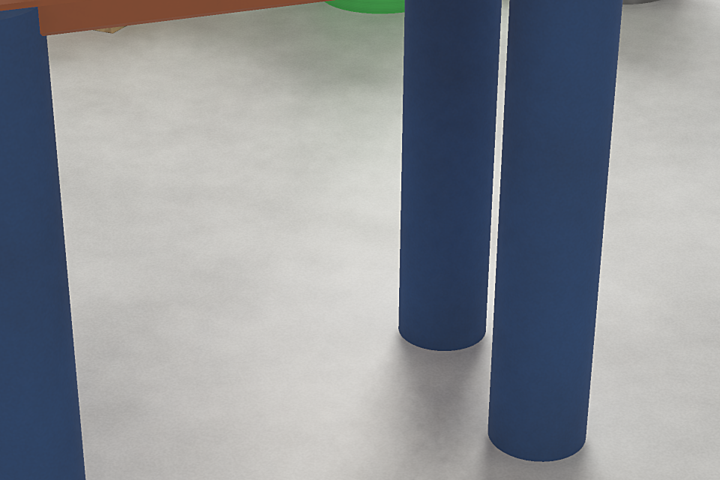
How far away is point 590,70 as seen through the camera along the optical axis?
0.389 metres

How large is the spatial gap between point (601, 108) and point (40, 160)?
5.52 inches

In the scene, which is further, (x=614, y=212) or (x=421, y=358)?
(x=614, y=212)

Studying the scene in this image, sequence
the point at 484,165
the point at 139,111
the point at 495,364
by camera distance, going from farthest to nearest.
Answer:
the point at 139,111
the point at 484,165
the point at 495,364

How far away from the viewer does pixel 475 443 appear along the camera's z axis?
44.8cm

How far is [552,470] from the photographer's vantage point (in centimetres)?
43.6

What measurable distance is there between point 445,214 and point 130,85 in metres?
0.261

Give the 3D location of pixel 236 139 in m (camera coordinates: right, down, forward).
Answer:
(-0.050, -0.040, 0.640)

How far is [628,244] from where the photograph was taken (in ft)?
1.836

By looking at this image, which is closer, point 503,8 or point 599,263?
point 599,263

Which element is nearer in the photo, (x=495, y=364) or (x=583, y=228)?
(x=583, y=228)

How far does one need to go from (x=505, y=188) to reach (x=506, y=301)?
3.2cm

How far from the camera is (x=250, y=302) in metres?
0.520

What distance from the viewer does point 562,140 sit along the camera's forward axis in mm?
396

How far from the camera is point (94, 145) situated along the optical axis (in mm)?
635

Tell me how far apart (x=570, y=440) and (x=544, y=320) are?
41mm

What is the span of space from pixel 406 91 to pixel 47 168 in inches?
5.65

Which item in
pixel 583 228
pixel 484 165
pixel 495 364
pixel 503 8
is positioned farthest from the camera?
pixel 503 8

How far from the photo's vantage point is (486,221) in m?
0.480

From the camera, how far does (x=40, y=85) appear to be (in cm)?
34.1

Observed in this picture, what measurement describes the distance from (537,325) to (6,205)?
149 millimetres

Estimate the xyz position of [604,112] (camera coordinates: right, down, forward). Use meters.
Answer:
(0.062, -0.032, 0.398)

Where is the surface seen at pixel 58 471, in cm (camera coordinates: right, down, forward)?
(-7.3, 5.6, 38.1)
